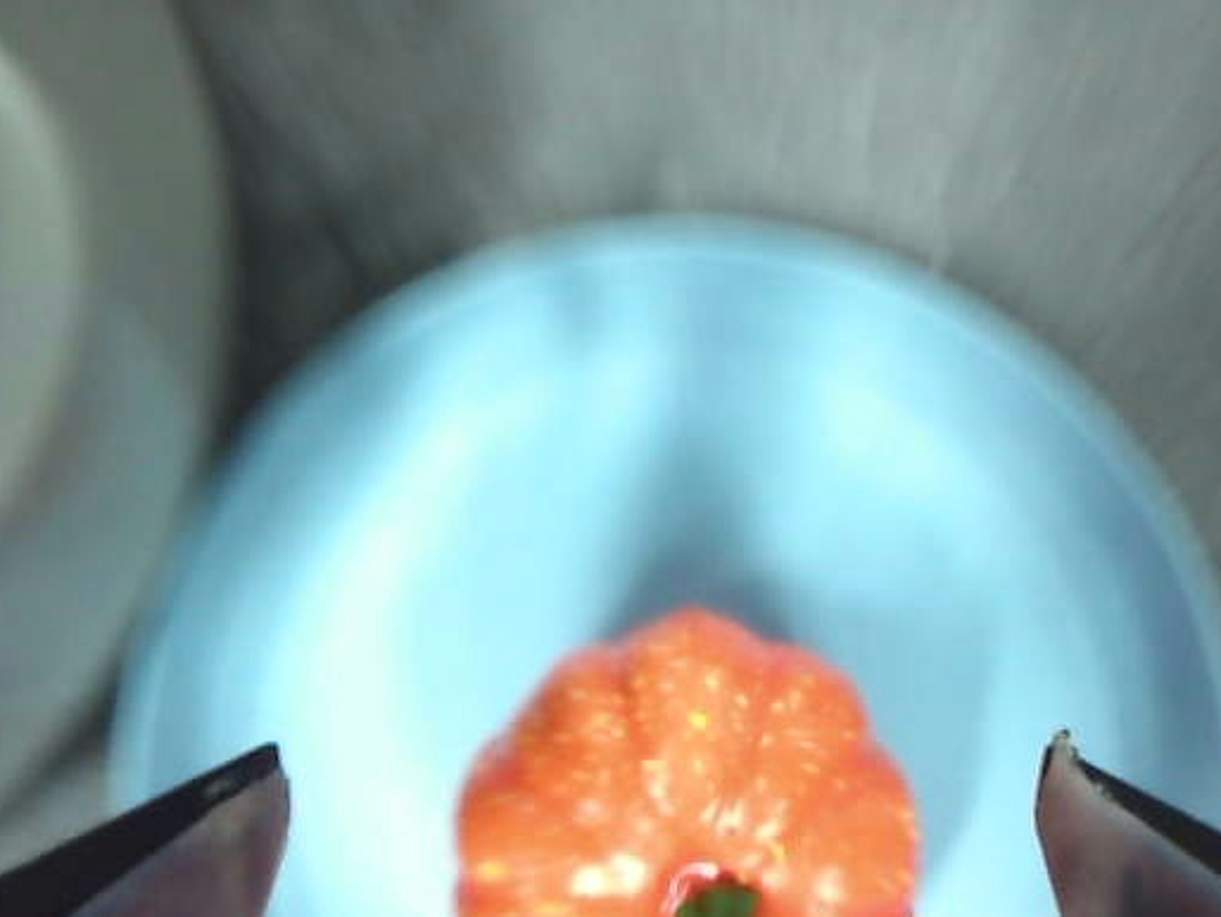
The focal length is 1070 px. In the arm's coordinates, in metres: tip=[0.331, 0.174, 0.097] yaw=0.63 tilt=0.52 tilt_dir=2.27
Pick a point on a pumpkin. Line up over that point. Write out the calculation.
Pumpkin: pixel (690, 858)
Going straight down, the gripper lands at: (673, 765)
Error right in the picture ~ 0.003 m
Error up in the picture ~ -0.013 m
Picture right, in the arm's axes = (cos(yaw), sin(yaw)) = (cos(0.63), sin(0.63)) = (0.808, 0.589)
Picture up, in the arm's axes = (-sin(yaw), cos(yaw)) = (-0.589, 0.808)
Move = error right * picture right + error up * picture up = 0.003 * (0.808, 0.589) + (-0.013) * (-0.589, 0.808) = (0.010, -0.009) m
Target = tip + move = (0.331, 0.174) + (0.010, -0.009) = (0.341, 0.165) m
Distance to move = sqrt(0.010**2 + (-0.009)**2) = 0.013 m
Lined up to begin with (within 0.02 m)? 0.013 < 0.02, so yes
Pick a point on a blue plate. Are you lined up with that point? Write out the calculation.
Blue plate: pixel (485, 476)
Going straight down, the gripper lands at: (673, 765)
Error right in the picture ~ -0.040 m
Error up in the picture ~ 0.057 m
Picture right, in the arm's axes = (cos(yaw), sin(yaw)) = (cos(0.63), sin(0.63)) = (0.808, 0.589)
Picture up, in the arm's axes = (-sin(yaw), cos(yaw)) = (-0.589, 0.808)
Move = error right * picture right + error up * picture up = -0.040 * (0.808, 0.589) + 0.057 * (-0.589, 0.808) = (-0.066, 0.022) m
Target = tip + move = (0.331, 0.174) + (-0.066, 0.022) = (0.265, 0.196) m
Distance to move = sqrt((-0.066)**2 + 0.022**2) = 0.070 m
Lined up (within 0.02 m)? 0.070 >= 0.02, so no
